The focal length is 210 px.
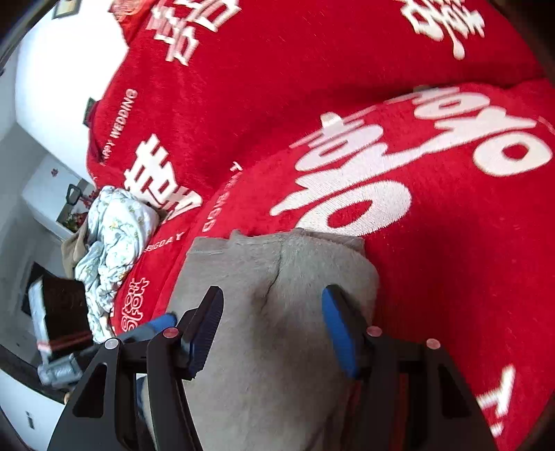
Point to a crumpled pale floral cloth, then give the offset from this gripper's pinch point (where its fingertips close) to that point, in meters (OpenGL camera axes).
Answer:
[114,236], offset (-0.591, 0.037, -0.514)

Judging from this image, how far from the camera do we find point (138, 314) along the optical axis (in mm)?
432

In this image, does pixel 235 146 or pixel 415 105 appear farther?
pixel 235 146

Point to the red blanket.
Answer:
(433, 260)

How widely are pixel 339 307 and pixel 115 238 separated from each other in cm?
82.9

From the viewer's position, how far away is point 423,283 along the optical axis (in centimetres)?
11.0

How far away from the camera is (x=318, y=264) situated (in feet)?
0.440

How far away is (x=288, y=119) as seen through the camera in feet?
1.161

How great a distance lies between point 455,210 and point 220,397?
0.213 m

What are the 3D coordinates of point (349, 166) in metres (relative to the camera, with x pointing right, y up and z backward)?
(0.089, 0.081, -0.228)

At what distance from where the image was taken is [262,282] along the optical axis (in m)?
0.154

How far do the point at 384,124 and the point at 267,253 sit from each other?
243mm

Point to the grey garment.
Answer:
(277, 277)

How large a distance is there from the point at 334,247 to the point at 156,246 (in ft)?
1.956

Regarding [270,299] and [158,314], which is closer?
[270,299]

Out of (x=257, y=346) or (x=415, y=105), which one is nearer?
(x=257, y=346)

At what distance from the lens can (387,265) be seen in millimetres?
133

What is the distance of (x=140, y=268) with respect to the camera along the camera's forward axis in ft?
1.843

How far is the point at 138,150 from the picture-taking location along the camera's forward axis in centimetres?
56.9

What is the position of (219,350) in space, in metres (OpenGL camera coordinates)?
(-0.038, -0.081, -0.135)
